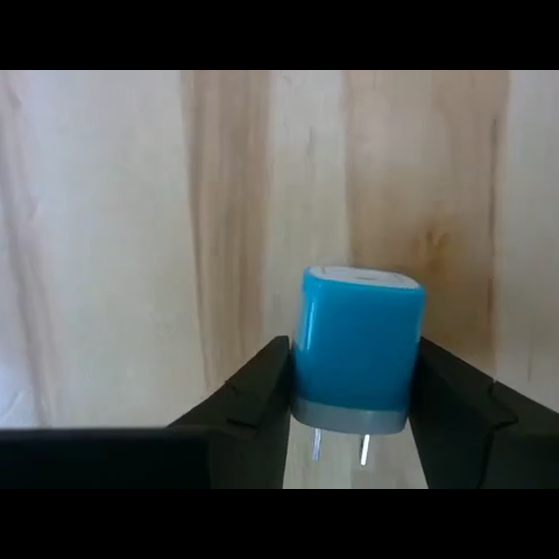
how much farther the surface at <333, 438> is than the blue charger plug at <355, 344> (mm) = 36
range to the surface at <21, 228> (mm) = 116
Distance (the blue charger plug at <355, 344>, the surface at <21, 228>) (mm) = 102
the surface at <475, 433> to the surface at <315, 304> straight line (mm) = 37
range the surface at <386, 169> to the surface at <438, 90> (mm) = 23
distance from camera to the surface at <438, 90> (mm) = 93
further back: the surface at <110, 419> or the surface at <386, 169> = surface at <110, 419>
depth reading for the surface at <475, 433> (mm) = 60
